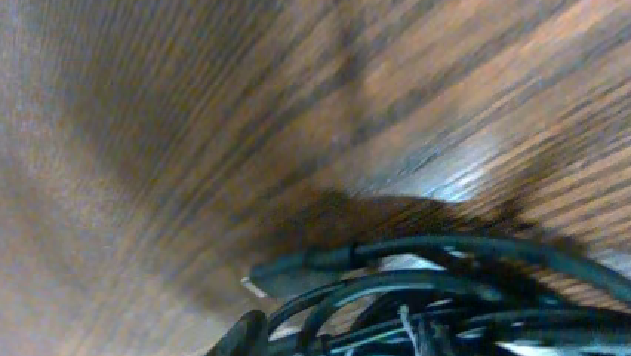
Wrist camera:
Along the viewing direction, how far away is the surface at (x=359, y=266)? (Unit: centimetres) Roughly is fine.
11

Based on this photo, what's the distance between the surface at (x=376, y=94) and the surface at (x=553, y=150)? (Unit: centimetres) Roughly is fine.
3

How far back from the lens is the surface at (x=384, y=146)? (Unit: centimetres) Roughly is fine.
9

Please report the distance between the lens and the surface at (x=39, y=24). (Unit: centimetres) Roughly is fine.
13

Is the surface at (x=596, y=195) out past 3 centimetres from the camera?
Yep.

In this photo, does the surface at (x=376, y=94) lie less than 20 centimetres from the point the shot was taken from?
Yep.

